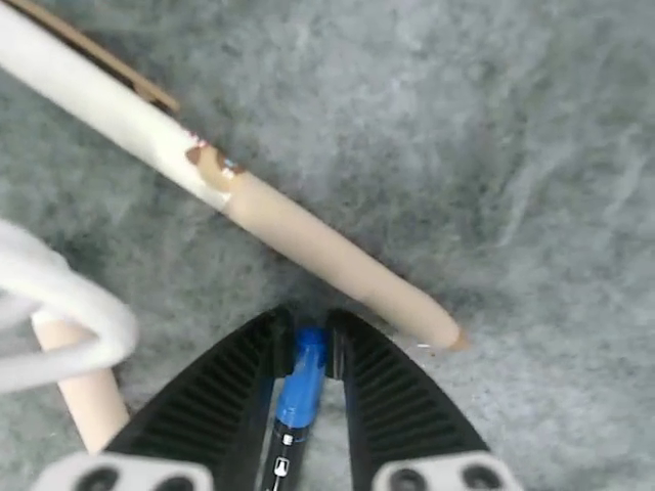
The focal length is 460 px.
Depth estimate for the blue pen at (299, 384), please.
11.4 centimetres.
Can you tell how far pixel (579, 338) is from the camera?
11.6 centimetres.
Depth to pixel (265, 164), please.
10.3 centimetres.
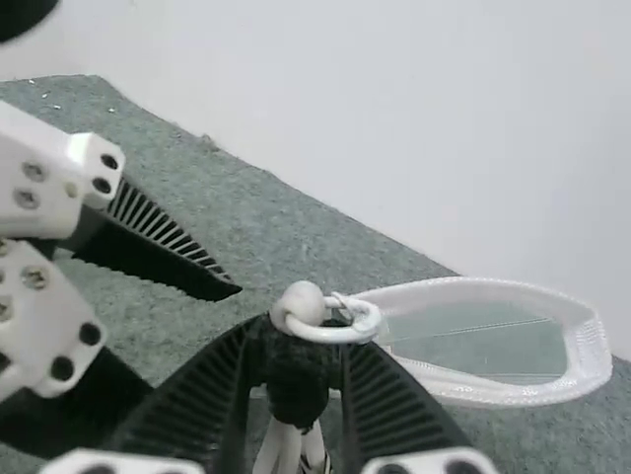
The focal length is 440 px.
Depth estimate for the pale wall at (394, 118), please.
49.8 centimetres.
Can you tell how far pixel (611, 35) is from the camera?
38.1 centimetres.
Depth to pixel (388, 74), please.
48.3 centimetres.
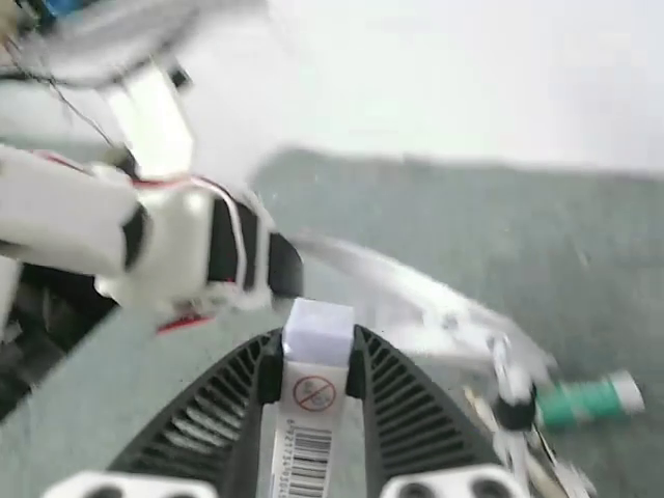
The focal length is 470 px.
Depth estimate for the white block at (312, 398), please.
12.0 centimetres.
Can you tell how far pixel (432, 441) is from the camera?
8.6 centimetres.
Depth to pixel (323, 321), please.
12.1 centimetres.
